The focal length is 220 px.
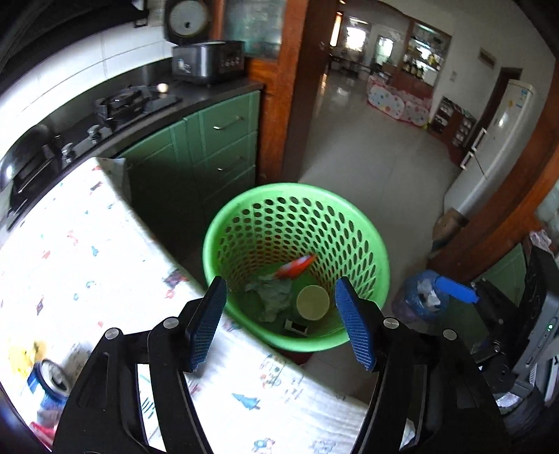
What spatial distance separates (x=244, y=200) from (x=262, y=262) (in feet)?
0.66

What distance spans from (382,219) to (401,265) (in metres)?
0.38

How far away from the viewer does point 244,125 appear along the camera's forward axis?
0.88 metres

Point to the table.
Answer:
(87, 251)

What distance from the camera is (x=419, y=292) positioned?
2.948ft

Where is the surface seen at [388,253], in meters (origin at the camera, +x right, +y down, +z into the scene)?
(0.691, 0.176, 1.264)

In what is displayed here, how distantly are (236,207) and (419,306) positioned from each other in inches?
38.21

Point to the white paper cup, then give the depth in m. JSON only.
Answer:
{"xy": [313, 302], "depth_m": 0.408}

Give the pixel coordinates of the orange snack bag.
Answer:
(297, 266)

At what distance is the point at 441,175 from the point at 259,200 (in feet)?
8.79

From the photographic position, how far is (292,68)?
2.351 feet

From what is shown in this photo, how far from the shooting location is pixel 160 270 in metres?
0.23

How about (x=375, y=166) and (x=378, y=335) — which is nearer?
(x=378, y=335)

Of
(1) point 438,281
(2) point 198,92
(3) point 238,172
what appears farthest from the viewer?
(3) point 238,172

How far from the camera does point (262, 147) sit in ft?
3.56

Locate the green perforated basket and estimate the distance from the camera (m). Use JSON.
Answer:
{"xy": [349, 223], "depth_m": 0.372}

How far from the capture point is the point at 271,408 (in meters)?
0.16

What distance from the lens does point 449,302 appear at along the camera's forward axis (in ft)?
2.65

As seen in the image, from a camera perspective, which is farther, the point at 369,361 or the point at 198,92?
the point at 198,92

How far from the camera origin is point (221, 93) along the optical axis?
0.66 metres

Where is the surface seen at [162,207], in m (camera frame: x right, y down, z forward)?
(-0.451, -0.070, 0.727)
